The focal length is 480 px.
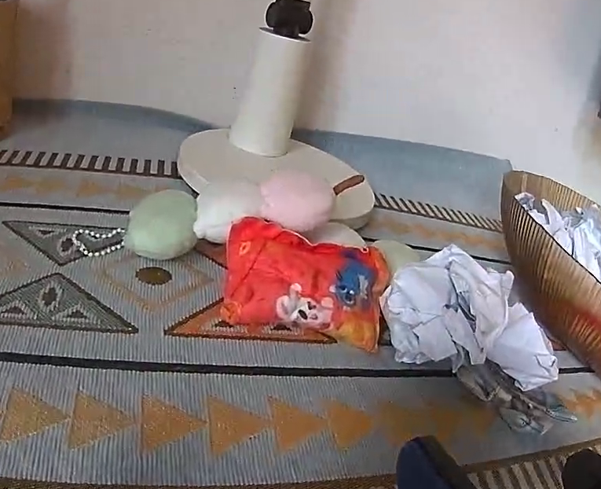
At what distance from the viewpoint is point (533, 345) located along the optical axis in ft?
0.72

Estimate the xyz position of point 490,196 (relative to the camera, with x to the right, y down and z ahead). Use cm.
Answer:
(22.0, -5.9, 52.5)

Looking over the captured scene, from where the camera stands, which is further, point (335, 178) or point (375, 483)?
point (335, 178)

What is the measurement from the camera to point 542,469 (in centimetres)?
20.6

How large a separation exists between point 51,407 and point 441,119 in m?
0.47

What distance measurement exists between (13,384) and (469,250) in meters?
0.35

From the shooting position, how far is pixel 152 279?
0.24 metres

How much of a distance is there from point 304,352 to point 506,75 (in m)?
0.43

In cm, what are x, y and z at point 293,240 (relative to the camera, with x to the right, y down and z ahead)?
(-0.3, -0.2, 24.0)

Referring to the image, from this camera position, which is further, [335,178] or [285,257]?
[335,178]

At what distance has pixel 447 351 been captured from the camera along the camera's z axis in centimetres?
21.1

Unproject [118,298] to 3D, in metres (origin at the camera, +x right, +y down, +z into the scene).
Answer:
(-0.086, 0.025, 0.216)

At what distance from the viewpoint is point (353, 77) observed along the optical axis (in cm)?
45.2

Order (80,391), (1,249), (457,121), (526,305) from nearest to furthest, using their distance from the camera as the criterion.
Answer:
(80,391), (1,249), (526,305), (457,121)

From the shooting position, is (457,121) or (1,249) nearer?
(1,249)

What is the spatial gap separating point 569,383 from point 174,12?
414 mm

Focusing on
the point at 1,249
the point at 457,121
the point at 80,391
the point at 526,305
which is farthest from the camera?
the point at 457,121

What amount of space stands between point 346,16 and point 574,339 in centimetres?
32.8

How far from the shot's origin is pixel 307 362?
22.0 centimetres

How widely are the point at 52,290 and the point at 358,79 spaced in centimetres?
35.6

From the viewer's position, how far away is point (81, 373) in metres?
0.17

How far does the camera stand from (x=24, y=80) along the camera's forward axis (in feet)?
1.19

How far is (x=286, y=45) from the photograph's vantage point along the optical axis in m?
0.34
